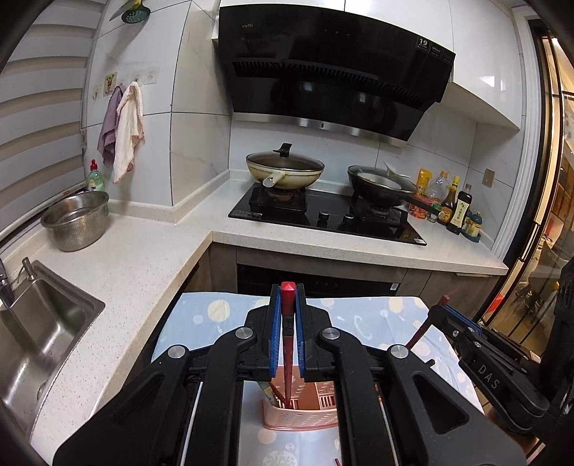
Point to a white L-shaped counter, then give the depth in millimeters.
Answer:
(143, 257), 484 millimeters

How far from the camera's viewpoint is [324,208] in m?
0.922

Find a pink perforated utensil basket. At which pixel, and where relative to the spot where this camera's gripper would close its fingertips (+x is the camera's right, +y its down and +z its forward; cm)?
(299, 412), offset (1.3, 16.2, 5.2)

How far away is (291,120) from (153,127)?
659 mm

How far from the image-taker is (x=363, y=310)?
1.649ft

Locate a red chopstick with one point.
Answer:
(287, 292)

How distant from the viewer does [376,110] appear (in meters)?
0.841

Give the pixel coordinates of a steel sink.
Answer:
(40, 333)

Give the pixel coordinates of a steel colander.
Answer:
(75, 219)

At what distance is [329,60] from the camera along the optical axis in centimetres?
60.6

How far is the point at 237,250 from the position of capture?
2.273 ft

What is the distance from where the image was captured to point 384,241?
731mm

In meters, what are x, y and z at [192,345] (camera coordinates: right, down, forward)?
(-0.186, 0.221, 0.362)

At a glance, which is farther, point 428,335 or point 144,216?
point 144,216

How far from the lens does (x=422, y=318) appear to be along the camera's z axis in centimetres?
49.5

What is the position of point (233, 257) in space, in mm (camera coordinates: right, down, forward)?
(-178, 83, 712)

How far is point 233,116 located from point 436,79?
950 millimetres

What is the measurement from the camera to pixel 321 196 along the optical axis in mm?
1059

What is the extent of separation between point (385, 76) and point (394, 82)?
0.147ft

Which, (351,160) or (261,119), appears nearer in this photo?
(261,119)

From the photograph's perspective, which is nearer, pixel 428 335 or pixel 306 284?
pixel 428 335

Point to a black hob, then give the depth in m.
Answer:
(323,215), 0.778 m

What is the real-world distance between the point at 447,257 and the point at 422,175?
0.571 metres
